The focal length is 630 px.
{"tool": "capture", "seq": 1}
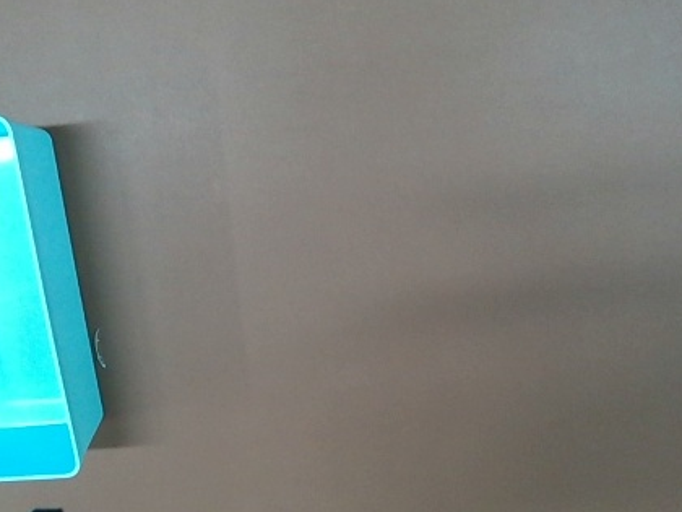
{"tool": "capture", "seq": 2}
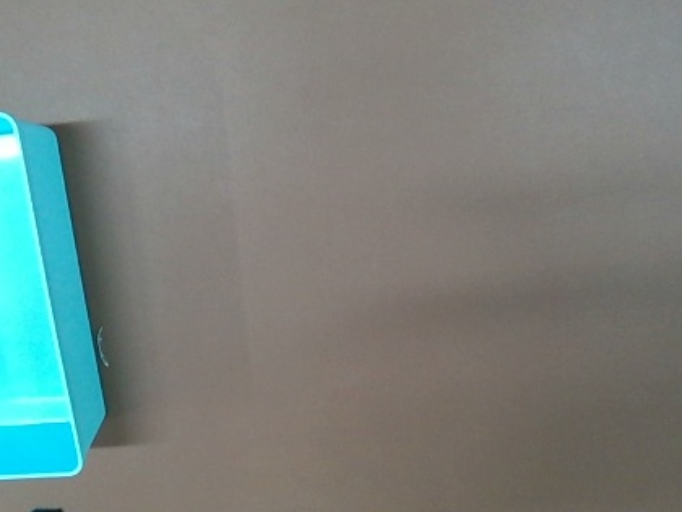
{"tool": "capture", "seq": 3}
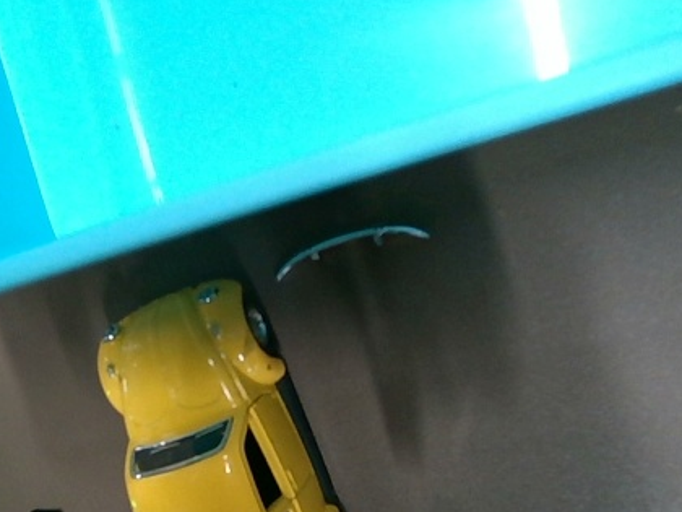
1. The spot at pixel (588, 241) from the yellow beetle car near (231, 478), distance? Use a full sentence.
Taking depth into account, the spot at pixel (588, 241) and the yellow beetle car near (231, 478) are 0.104 m apart.
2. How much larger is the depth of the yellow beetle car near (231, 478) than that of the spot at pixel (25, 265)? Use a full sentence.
Measured from the camera, the yellow beetle car near (231, 478) sits behind the spot at pixel (25, 265) by 0.053 m.
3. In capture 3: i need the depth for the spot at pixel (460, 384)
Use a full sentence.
Along the camera's viewing axis, the spot at pixel (460, 384) is 0.169 m out.
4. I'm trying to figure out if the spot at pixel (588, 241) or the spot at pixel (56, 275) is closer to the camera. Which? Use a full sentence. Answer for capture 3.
Depth-wise, of the spot at pixel (588, 241) and the spot at pixel (56, 275), the nearer is the spot at pixel (588, 241).
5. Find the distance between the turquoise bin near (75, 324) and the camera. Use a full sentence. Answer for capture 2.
From the lens, the turquoise bin near (75, 324) is about 0.575 m away.
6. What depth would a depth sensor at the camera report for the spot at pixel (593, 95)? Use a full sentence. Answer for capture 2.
From where the picture was taken, the spot at pixel (593, 95) is about 0.605 m away.
